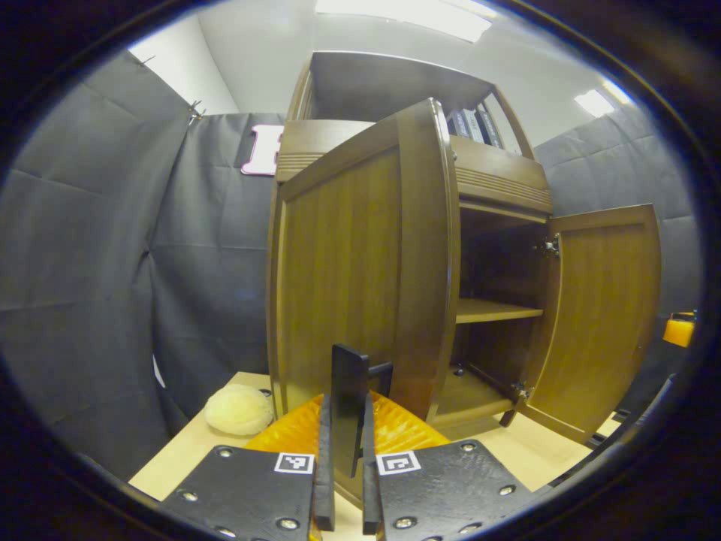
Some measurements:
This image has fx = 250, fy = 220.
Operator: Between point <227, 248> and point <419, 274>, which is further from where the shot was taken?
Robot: point <227, 248>
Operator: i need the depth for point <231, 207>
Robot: 12.0 inches
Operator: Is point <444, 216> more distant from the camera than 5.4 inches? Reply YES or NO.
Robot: NO
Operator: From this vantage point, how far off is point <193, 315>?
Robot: 11.7 inches
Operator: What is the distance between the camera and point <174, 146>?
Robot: 10.7 inches
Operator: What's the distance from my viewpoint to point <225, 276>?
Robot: 11.9 inches
